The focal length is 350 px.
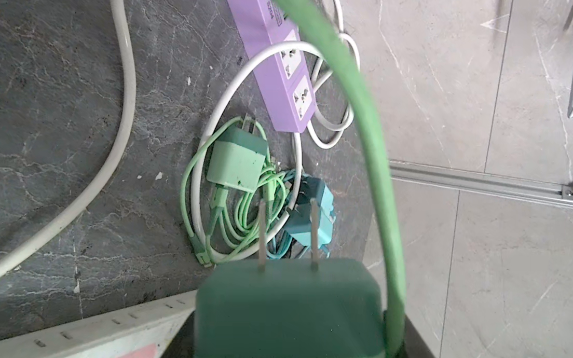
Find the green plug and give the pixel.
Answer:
[289,313]

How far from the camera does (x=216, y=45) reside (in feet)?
0.914

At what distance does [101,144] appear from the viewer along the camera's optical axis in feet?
0.690

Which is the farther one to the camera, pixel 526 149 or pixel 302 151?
pixel 526 149

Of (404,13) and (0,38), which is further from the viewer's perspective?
(404,13)

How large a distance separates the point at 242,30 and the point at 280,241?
22.1 cm

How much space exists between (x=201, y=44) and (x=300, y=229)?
0.209 m

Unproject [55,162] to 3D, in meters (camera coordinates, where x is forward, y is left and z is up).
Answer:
(0.191, 0.123, 0.010)

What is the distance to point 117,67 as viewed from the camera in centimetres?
20.9

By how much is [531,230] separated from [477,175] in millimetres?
147

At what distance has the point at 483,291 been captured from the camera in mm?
736

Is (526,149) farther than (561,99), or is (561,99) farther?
(526,149)

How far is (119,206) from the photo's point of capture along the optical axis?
23.0 cm

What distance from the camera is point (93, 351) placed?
0.197 metres

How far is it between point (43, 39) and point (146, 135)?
0.261ft

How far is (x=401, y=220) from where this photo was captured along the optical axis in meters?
0.848

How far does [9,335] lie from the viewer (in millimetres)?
190

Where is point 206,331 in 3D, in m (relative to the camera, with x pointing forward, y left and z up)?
(0.078, 0.016, -0.029)
